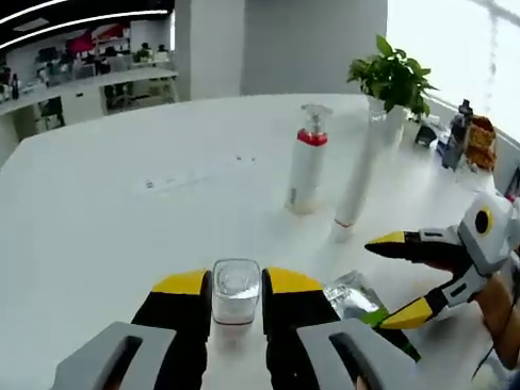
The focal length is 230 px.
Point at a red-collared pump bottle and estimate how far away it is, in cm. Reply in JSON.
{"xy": [311, 136], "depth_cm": 28.9}
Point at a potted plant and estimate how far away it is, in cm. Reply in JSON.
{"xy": [392, 78], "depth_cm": 61.4}
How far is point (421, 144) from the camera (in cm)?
67.5
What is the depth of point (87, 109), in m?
1.80
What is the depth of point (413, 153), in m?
0.59
